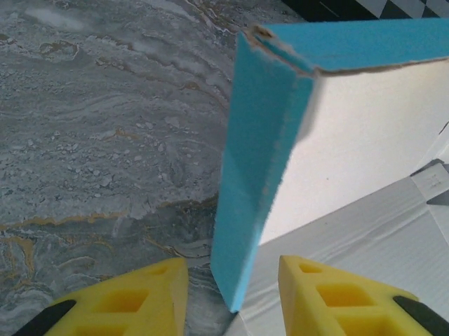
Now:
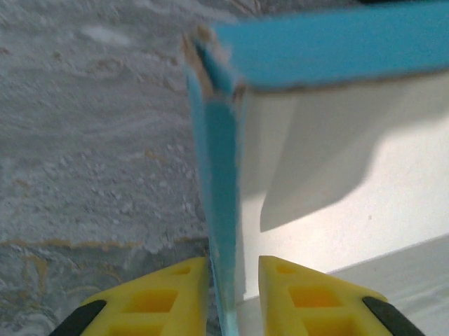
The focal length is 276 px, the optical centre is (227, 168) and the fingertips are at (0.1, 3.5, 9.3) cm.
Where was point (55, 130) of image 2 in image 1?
[16, 113]
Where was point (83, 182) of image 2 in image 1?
[56, 161]
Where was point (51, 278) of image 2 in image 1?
[39, 255]
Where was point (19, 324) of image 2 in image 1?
[13, 303]
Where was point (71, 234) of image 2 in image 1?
[53, 211]
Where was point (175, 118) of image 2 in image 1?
[140, 99]
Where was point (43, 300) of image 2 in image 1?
[35, 277]
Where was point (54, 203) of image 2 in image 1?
[29, 184]
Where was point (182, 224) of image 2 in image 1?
[161, 191]
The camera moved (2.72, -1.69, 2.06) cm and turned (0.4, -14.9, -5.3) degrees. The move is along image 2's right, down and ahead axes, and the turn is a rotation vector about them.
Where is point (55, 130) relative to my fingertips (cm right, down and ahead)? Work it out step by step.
In image 1: (16, 113)
Lens distortion: small
Corrected for the turn = (16, 113) rotated by (-0.4, 14.9, 5.3) degrees = (118, 109)
Shift in x = 118 - 55 = 63 px
Pixels from centre = 118 - 227 = -109 px
Depth = (focal length * move right - pixels from centre * move ahead) / shift = (276 * 2.72 - (-109) * 2.06) / 63 = (750.72 - (-224.54)) / 63 = 975.26 / 63 = 15.5 cm
Right of the camera: about -9.8 cm
Down from the camera: about -2.2 cm
Offset = (right, down, depth) - fingertips = (-9.8, -2.2, 15.5) - (0.1, 3.5, 9.3) = (-9.9, -5.7, 6.2) cm
Would closing now pinch that exact spot? no
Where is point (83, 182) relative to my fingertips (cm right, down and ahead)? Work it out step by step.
In image 1: (56, 161)
Lens distortion: small
Corrected for the turn = (56, 161) rotated by (-0.4, 14.9, 5.3) degrees = (144, 153)
Shift in x = 144 - 83 = 61 px
Pixels from centre = 144 - 227 = -83 px
Depth = (focal length * move right - pixels from centre * move ahead) / shift = (276 * 2.72 - (-83) * 2.06) / 61 = (750.72 - (-170.98)) / 61 = 921.7 / 61 = 15.1 cm
Right of the camera = (x - centre x) * depth / focal length = (83 - 227) * 15.1 / 276 = -7.9 cm
Down from the camera = (y - centre y) * depth / focal length = (182 - 168) * 15.1 / 276 = 0.8 cm
Offset = (right, down, depth) - fingertips = (-7.9, 0.8, 15.1) - (0.1, 3.5, 9.3) = (-8.0, -2.7, 5.8) cm
Would closing now pinch that exact spot? no
